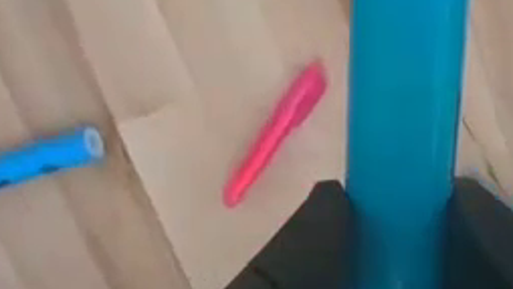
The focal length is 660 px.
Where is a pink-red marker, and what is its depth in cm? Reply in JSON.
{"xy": [308, 87], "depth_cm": 32.2}
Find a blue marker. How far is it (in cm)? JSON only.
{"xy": [75, 148], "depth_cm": 32.5}
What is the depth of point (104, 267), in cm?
36.0
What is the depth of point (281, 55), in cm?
32.3
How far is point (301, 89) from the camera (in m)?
0.322
